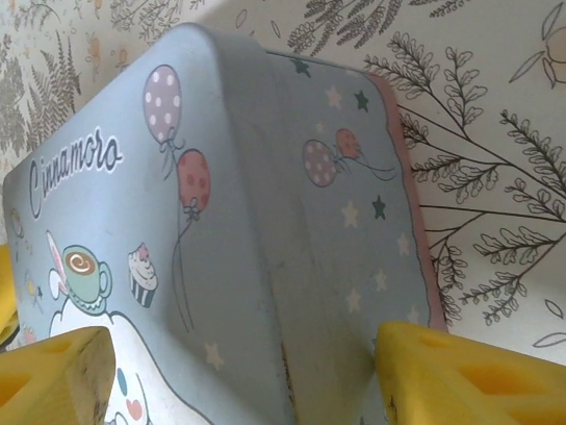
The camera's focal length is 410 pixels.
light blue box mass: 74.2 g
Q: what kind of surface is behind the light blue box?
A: a pale surface with a leafy botanical print
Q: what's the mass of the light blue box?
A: The light blue box has a mass of 74.2 g.
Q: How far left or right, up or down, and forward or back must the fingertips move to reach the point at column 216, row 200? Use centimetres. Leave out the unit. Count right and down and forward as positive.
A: -0.5, -3.7, +0.0
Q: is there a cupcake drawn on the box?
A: Yes, there's a cupcake drawn on it.
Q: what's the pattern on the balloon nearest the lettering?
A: white polka dots
